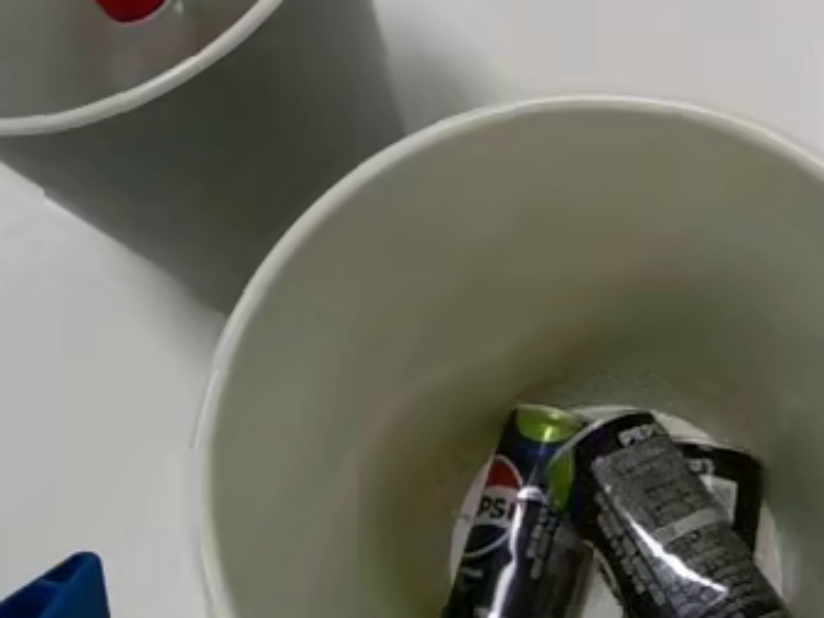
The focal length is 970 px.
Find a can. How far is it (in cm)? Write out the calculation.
Pixel: (702, 611)
Endpoints: (616, 591), (728, 519)
Size in pixels = √((728 − 616)² + (591 − 519)²) = 133 px
True size ≈ 5.0 cm
Depth = focal length × true size / size in pixels = 970 × 5.0 / 133 = 36.5 cm
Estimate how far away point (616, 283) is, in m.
0.367
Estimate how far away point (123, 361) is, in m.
0.543
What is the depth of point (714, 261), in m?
0.329
